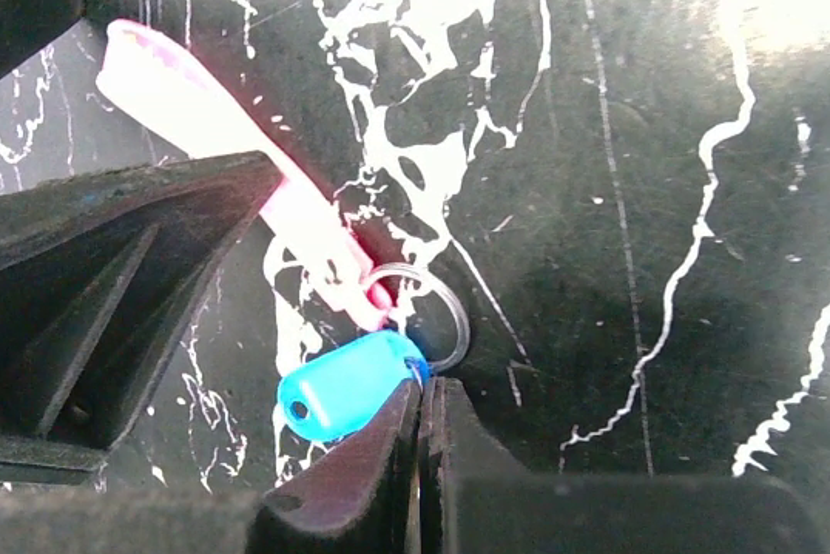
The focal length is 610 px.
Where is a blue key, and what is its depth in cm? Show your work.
Position in the image: (335, 392)
Endpoints: (288, 419), (420, 352)
Span in pixels = √((420 − 288)² + (419 − 352)²) = 148 px
True span ≈ 3.8 cm
Depth = focal length × true span / span in pixels = 610 × 3.8 / 148 = 15.7 cm
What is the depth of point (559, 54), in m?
0.116
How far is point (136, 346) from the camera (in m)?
0.142
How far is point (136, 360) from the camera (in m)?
0.142
